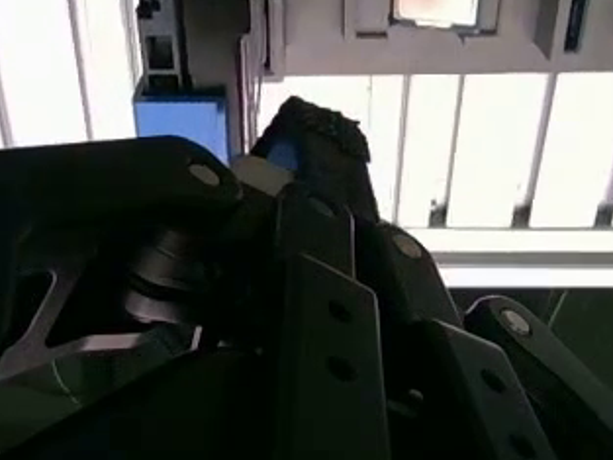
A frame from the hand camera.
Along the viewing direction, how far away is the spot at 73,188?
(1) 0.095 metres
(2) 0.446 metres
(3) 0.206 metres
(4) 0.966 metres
1
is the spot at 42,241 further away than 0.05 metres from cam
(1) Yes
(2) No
1
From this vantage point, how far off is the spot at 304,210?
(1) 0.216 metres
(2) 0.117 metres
2
